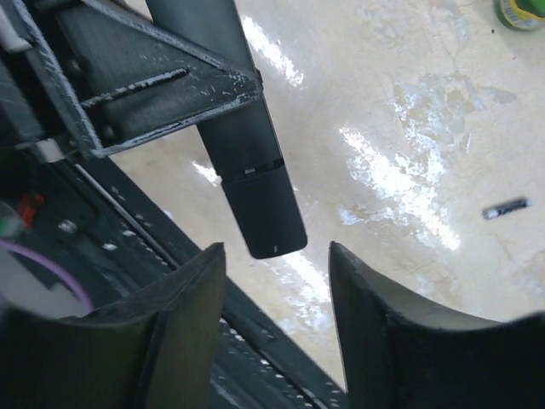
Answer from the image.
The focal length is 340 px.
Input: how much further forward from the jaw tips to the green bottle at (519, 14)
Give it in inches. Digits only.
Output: 9.0
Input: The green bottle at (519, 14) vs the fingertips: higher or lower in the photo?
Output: higher
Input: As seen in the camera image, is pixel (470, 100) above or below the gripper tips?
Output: above
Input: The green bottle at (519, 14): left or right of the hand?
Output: right
